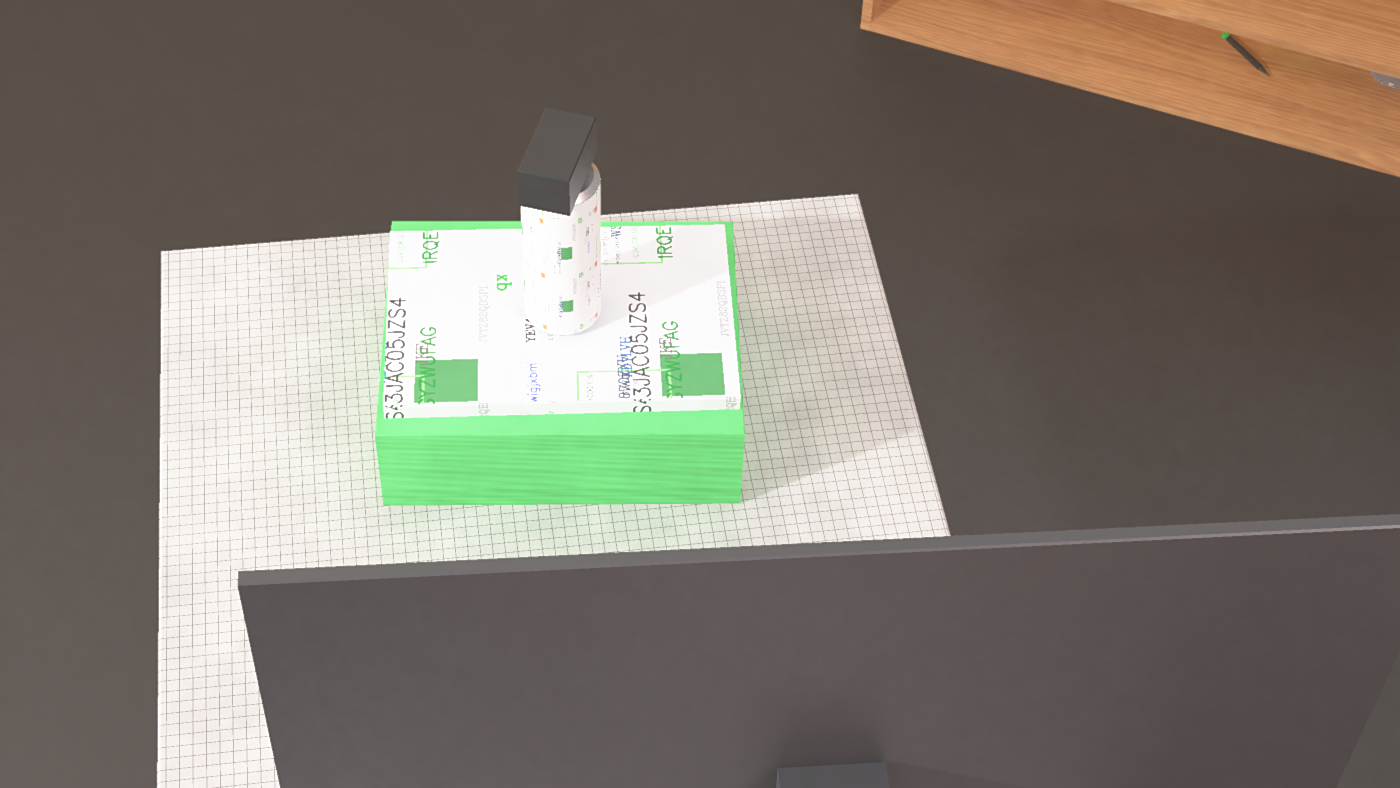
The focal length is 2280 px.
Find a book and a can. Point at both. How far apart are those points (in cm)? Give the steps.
Book: pixel (524, 369), depth ≈ 157.0 cm
Can: pixel (564, 263), depth ≈ 153.1 cm
Gap in the image plane ≈ 7.7 cm
Depth gap = 157.0 − 153.1 = 3.9 cm
Straight-line distance = √(gap in the image plane² + depth gap²) = √(7.7² + 3.9²) = 8.6 cm
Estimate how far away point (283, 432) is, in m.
1.645
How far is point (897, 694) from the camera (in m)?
1.111
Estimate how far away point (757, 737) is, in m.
1.131
